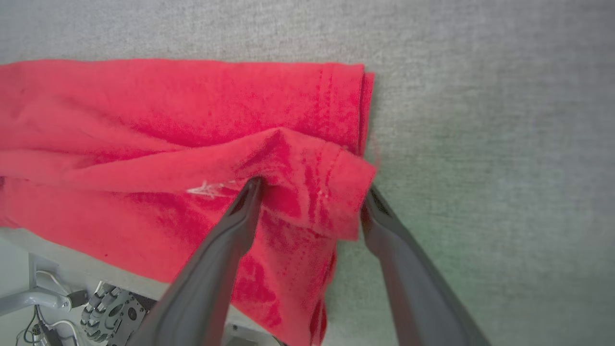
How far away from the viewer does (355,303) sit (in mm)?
111

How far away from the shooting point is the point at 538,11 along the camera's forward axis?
0.079 meters

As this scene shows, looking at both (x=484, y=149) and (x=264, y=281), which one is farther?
(x=264, y=281)

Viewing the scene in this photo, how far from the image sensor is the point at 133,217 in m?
0.140

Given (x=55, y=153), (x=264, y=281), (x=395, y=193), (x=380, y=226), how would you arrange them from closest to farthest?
(x=380, y=226) → (x=395, y=193) → (x=264, y=281) → (x=55, y=153)

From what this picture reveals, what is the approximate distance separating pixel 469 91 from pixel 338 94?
5.0cm

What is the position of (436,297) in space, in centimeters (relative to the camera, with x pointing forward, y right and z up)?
(5.9, 3.3, -3.2)

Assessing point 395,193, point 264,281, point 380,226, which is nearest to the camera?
point 380,226

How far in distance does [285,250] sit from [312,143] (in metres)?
0.056

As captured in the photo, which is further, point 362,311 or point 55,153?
point 55,153

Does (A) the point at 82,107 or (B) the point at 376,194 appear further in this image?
(A) the point at 82,107

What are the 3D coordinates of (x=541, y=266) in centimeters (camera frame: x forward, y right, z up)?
(8.6, 9.1, -3.8)

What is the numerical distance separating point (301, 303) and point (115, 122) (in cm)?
15.0

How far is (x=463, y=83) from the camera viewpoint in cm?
8.8

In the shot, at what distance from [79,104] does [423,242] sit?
21.9 centimetres

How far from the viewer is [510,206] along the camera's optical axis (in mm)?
88

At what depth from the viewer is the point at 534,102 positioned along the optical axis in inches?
3.23

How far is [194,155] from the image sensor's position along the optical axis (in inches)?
4.60

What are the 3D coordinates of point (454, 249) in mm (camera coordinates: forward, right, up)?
(96, 61, -33)

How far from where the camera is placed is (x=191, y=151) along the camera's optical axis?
0.389 feet

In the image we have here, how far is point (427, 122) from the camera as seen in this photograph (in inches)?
3.68

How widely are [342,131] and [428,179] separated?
40 mm

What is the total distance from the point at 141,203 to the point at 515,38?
0.197m
